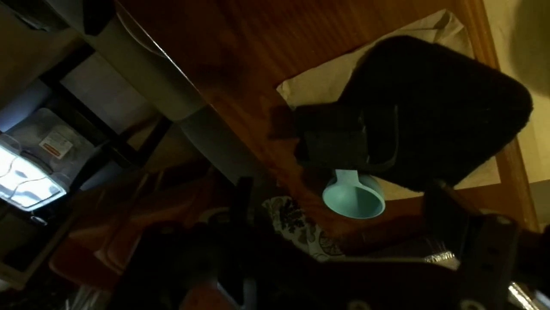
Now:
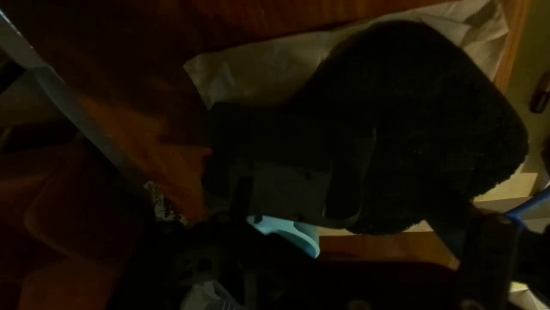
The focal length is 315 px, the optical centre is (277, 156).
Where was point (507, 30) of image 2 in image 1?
[462, 25]
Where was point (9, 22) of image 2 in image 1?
[194, 85]
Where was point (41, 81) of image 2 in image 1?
[183, 128]
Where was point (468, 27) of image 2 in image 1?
[436, 30]
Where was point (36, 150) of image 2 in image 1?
[182, 184]
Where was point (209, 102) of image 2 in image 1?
[293, 107]
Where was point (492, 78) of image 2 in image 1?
[472, 56]
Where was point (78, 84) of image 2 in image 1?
[224, 111]
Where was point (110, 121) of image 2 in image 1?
[241, 130]
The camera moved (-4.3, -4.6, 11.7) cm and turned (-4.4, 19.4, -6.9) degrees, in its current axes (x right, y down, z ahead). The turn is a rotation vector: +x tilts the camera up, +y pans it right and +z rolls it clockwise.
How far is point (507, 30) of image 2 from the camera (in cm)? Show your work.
Match in image 1: (462, 25)
Lens distortion: small
With the camera's turn undone = (462, 25) rotated by (4.4, -19.4, 6.9) degrees = (355, 30)
Shift in x = 355 - 507 = -152 px
Pixels from centre = 355 - 277 = 78 px
Depth = (focal length · move right - pixels from centre · move ahead) / shift = (315 · (-4.3) - 78 · 11.7) / (-152) = (-1354.5 - 912.6) / (-152) = -2267.1 / (-152) = 14.9 cm
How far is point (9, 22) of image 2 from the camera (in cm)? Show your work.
Match in image 1: (194, 85)
Lens distortion: small
With the camera's turn undone = (194, 85) rotated by (4.4, -19.4, 6.9) degrees = (73, 26)
Shift in x = 73 - 9 = 64 px
Pixels from centre = 73 - 277 = -204 px
Depth = (focal length · move right - pixels from centre · move ahead) / shift = (315 · (-4.3) - (-204) · 11.7) / 64 = (-1354.5 - (-2386.8)) / 64 = 1032.3 / 64 = 16.1 cm
